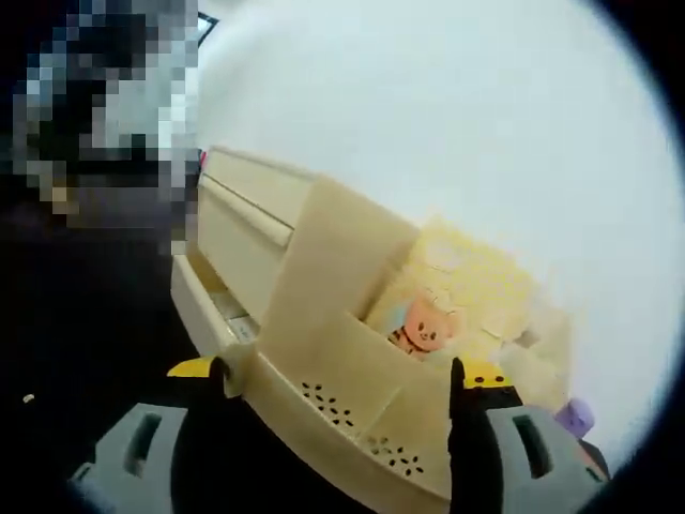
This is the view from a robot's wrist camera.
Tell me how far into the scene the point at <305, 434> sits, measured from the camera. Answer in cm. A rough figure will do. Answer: Roughly 9 centimetres
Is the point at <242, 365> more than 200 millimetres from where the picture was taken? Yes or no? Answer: No
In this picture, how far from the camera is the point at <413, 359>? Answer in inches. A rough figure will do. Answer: Roughly 5 inches
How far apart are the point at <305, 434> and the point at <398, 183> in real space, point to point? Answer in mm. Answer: Roughly 286 millimetres
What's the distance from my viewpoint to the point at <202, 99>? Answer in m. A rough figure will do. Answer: Roughly 0.71 metres
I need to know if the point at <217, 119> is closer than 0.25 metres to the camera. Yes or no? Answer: No
